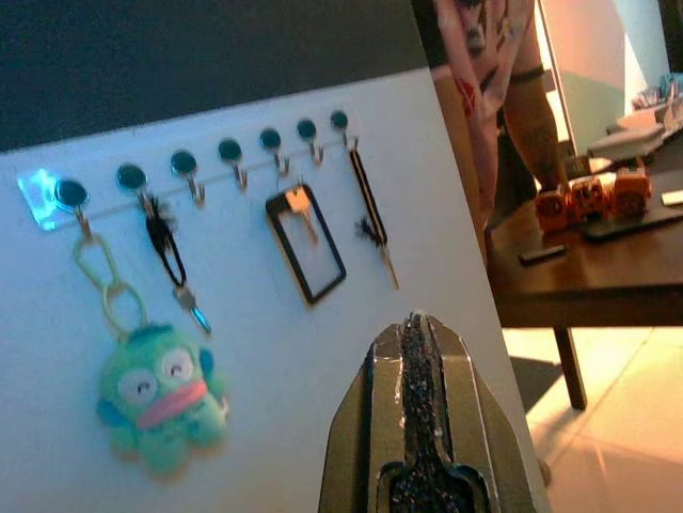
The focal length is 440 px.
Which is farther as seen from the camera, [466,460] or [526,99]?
[526,99]

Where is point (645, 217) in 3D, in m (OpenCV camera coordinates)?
(0.574, -0.073, 0.830)

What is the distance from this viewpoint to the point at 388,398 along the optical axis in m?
0.080

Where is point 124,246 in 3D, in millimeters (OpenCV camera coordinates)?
(-131, -5, 258)

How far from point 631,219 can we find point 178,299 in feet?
2.868

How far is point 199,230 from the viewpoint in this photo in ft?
0.962

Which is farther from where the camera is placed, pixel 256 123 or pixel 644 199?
pixel 644 199

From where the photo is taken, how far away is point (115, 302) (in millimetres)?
249

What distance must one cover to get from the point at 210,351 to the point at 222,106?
0.574 ft

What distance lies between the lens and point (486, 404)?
78 mm

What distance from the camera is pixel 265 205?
1.100 ft

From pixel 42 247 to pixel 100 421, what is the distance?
3.91 inches

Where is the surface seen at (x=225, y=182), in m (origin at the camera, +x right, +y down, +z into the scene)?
(-0.086, -0.053, 0.314)

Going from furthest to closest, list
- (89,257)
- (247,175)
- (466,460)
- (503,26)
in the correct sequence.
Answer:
(503,26) > (247,175) > (89,257) > (466,460)

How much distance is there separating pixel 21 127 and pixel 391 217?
300mm

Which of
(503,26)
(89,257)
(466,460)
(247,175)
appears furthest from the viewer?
(503,26)

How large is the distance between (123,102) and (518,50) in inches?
31.60

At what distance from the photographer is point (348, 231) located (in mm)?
396

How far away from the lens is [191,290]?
0.280m

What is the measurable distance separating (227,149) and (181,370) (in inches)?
6.23

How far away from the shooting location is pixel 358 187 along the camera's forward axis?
406 millimetres

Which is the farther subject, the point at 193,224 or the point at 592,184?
the point at 592,184

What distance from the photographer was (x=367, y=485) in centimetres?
6.7
